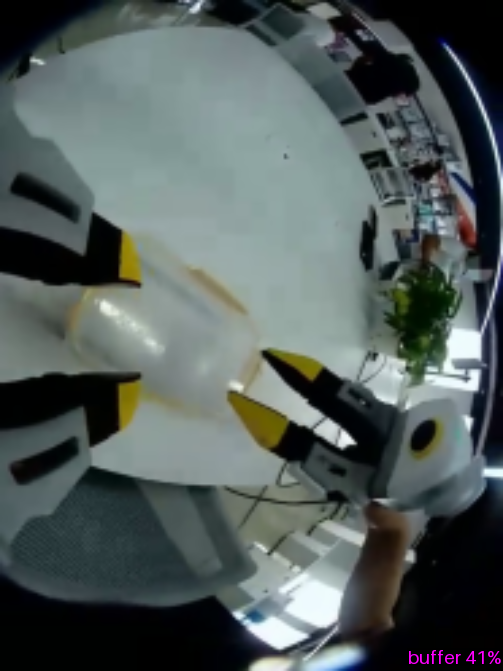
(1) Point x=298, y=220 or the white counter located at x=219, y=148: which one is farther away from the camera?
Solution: point x=298, y=220
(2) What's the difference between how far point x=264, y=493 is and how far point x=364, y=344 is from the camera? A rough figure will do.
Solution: about 112 centimetres
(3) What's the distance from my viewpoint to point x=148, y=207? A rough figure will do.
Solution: about 20 centimetres
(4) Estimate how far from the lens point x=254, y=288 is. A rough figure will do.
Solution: about 31 centimetres
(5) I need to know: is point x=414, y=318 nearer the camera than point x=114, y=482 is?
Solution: nope
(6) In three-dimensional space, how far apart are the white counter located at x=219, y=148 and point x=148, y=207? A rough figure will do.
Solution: about 15 centimetres
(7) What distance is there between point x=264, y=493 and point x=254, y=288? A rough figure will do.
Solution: about 220 centimetres
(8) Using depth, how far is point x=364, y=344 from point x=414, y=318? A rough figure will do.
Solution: about 19 centimetres
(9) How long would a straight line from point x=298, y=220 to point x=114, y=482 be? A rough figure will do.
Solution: about 51 centimetres
